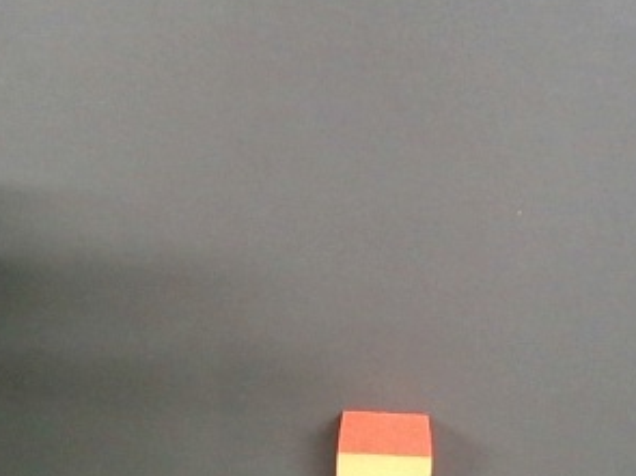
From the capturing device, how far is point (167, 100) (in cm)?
54.3

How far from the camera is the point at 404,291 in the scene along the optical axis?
1.845 feet

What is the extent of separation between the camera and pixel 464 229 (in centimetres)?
54.9

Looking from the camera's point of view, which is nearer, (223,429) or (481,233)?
(481,233)

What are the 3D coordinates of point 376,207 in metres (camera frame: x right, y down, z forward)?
(0.038, -0.020, 0.550)

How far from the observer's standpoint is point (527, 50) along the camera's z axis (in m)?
0.517

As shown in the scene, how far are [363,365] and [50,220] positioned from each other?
23.6 centimetres

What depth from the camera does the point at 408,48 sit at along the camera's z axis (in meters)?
0.523

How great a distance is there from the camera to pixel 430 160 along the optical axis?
21.23 inches

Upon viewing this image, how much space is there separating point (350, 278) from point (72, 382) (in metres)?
0.214

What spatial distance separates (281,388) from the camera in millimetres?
586

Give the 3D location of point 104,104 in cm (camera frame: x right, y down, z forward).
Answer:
(-14.0, -8.8, 54.8)

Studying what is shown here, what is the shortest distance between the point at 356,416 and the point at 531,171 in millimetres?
204

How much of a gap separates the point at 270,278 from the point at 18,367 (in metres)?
0.196

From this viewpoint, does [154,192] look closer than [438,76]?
No

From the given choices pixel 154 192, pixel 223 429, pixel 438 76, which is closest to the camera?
pixel 438 76

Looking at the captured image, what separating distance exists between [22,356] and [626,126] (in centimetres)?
44.0

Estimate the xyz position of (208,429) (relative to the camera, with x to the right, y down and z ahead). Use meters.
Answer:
(-0.078, 0.137, 0.599)

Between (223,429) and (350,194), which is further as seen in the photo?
(223,429)

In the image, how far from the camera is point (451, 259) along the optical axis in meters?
0.554

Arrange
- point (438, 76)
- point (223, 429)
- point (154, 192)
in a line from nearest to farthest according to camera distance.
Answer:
point (438, 76)
point (154, 192)
point (223, 429)

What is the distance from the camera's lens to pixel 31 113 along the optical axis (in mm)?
553

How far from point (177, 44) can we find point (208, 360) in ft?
0.713
